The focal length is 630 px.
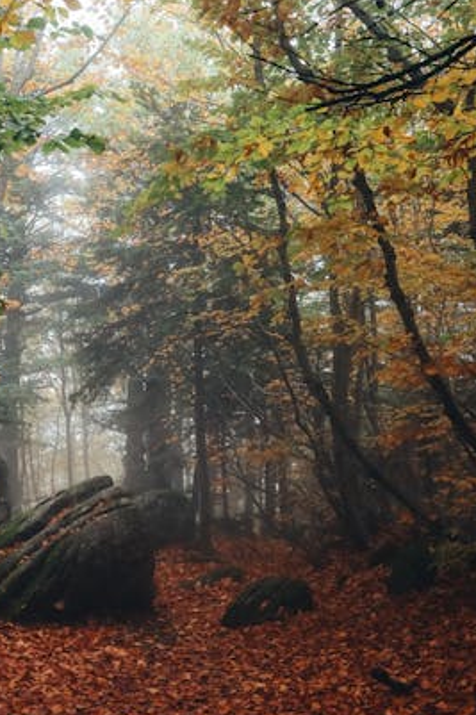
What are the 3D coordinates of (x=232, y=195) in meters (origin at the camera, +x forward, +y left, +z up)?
(11.59, 0.11, 3.09)

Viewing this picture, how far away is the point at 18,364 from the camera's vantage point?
19.2m

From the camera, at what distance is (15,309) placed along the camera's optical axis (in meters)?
19.0

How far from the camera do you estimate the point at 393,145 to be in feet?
15.9

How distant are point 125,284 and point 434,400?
7.23 m

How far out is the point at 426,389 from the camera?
13.2 m

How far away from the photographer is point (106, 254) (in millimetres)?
15860

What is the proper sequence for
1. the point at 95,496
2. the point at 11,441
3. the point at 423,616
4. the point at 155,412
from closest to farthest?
the point at 423,616 → the point at 95,496 → the point at 155,412 → the point at 11,441

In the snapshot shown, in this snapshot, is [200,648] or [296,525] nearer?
[200,648]

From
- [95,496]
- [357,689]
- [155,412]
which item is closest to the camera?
[357,689]

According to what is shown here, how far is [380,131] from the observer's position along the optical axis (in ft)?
14.3

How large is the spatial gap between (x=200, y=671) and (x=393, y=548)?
3.83 meters

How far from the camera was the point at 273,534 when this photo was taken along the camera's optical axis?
53.9ft

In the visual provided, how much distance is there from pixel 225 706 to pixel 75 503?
4.94 meters

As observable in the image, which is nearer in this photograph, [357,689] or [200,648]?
[357,689]

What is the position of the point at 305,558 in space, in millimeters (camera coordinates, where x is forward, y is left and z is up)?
(12377, -1160, -3563)

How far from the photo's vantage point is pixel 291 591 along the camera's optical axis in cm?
988

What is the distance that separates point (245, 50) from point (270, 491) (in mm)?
10783

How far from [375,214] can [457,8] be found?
2.44 meters

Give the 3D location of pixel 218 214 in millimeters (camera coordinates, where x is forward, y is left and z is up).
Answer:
(13654, 448, 3193)

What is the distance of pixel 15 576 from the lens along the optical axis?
9.22m

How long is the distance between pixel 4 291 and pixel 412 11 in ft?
44.9

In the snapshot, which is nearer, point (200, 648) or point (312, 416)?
point (200, 648)
